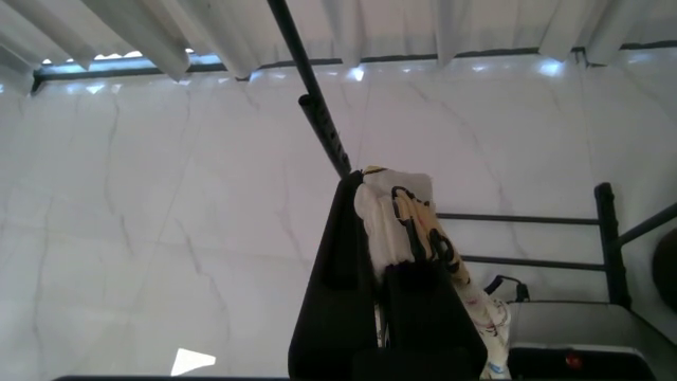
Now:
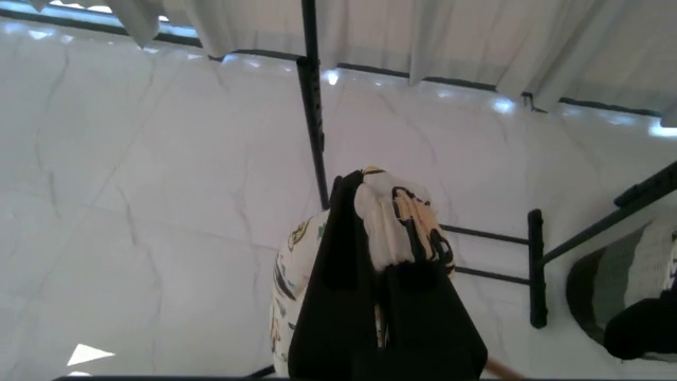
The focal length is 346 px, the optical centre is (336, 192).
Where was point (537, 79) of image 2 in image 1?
[589, 30]
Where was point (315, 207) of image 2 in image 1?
hidden
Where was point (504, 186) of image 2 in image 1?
[561, 161]
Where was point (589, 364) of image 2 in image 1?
out of view
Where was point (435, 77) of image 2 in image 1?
[466, 52]
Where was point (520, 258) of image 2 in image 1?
[591, 241]
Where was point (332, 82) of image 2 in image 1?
[359, 78]
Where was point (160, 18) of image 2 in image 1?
[187, 51]
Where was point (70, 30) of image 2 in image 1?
[116, 79]
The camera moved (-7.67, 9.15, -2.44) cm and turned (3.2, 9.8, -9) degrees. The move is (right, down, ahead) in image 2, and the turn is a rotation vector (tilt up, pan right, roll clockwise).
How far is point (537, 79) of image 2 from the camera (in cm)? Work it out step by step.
Match in image 1: (589, 30)
Lens distortion: small
With the camera's turn undone = (589, 30) rotated by (-3.2, -9.8, 9) degrees = (521, 100)
Disparity in y = 100 − 79 = 21 px
Pixels from centre = 100 − 192 = -92 px
Depth = (focal length × move down − pixels from centre × move ahead) ÷ disparity = (346 × 9.15 − (-92) × (-2.44)) ÷ 21 = (3165.9 − 224.48) ÷ 21 = 2941.42 ÷ 21 = 140.1 cm
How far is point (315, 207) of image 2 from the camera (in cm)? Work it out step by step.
Match in image 1: hidden, so can't triangulate
Estimated depth ≈ 127.6 cm
